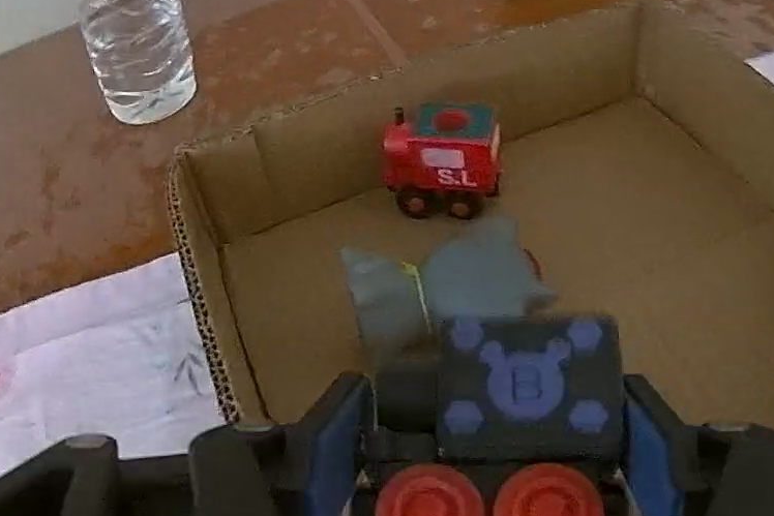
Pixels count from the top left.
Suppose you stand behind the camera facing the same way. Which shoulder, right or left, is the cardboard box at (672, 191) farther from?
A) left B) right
A

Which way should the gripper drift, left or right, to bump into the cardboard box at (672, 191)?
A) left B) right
B

